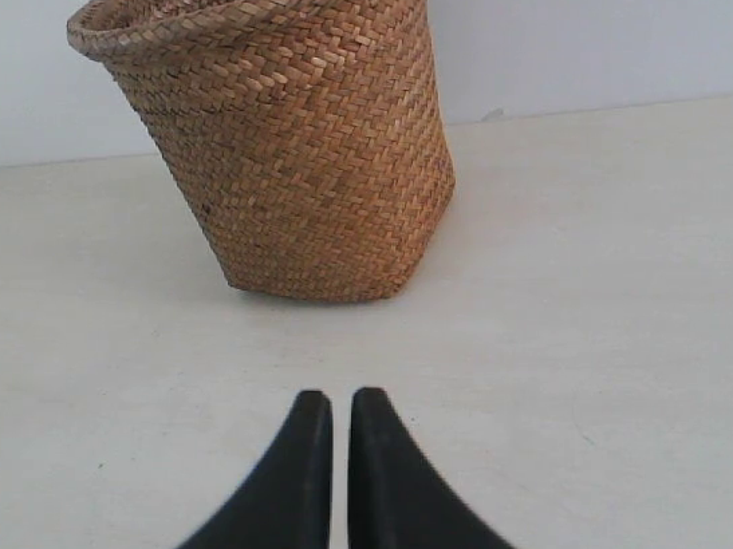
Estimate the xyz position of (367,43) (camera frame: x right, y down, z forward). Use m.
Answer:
(0.001, -0.137, 0.391)

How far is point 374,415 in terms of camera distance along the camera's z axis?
0.340ft

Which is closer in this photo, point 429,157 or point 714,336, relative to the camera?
point 714,336

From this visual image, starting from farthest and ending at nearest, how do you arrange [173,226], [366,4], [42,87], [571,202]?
[42,87] > [173,226] > [571,202] > [366,4]

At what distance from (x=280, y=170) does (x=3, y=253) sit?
1.767 feet

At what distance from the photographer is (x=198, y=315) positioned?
1.853 feet

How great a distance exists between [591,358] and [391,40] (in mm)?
227

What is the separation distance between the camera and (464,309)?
1.534 ft

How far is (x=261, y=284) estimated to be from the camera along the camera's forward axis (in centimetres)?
52.8

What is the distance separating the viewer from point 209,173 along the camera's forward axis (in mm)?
445

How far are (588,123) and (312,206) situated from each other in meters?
0.30

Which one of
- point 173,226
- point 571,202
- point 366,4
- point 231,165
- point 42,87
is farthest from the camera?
point 42,87

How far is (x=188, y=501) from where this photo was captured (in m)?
0.41

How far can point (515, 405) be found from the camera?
394 millimetres

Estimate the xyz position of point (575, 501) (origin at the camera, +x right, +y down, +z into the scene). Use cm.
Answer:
(10.4, 11.3, 34.0)

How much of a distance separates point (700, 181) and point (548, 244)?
11.8 centimetres

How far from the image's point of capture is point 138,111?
44.3cm

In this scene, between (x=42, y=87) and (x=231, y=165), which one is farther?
(x=42, y=87)

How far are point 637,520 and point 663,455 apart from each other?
39 millimetres

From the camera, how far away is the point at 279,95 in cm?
38.7

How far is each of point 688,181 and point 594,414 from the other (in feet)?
0.73

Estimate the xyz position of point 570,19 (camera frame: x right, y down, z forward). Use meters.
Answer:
(0.169, -0.213, 0.557)
